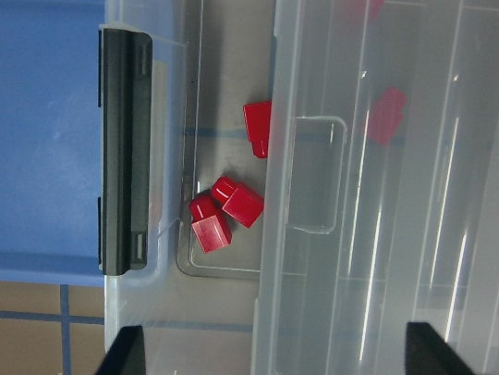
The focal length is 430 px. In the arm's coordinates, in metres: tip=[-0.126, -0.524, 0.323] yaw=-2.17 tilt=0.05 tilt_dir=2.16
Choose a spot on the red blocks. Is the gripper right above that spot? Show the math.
Red blocks: at (209, 233)
Going straight down, the gripper lands at: (258, 183)
Gap right in the picture ≈ -0.053 m
Gap up in the picture ≈ -0.047 m
Picture right, in the arm's axes = (cos(yaw), sin(yaw)) = (cos(-2.17), sin(-2.17)) = (-0.564, -0.826)
Picture up, in the arm's axes = (-sin(yaw), cos(yaw)) = (0.826, -0.564)
Move = gap right · picture right + gap up · picture up = -0.053 · (-0.564, -0.826) + (-0.047) · (0.826, -0.564) = (-0.009, 0.070) m
Goal = tip + move = (-0.126, -0.524) + (-0.009, 0.070) = (-0.135, -0.454) m
Distance to move = √((-0.009)² + 0.070²) = 0.071 m
Lined up (within 0.02 m)? 0.071 ≥ 0.02, so no
